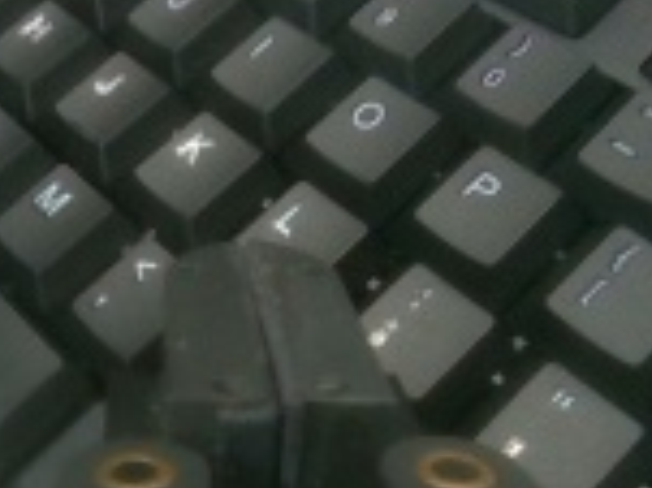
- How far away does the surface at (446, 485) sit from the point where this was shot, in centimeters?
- 6.9cm
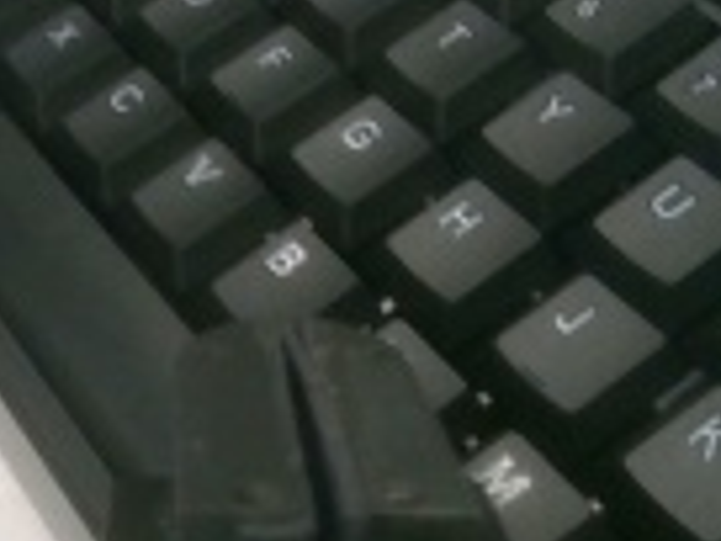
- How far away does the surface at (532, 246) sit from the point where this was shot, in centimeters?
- 13.7cm
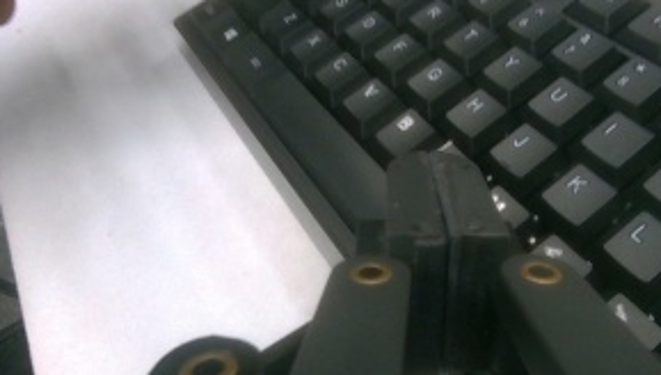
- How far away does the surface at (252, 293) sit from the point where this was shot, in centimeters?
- 15.5cm
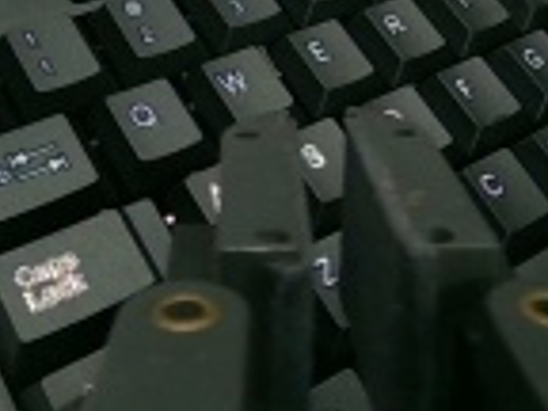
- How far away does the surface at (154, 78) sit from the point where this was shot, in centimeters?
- 14.6cm
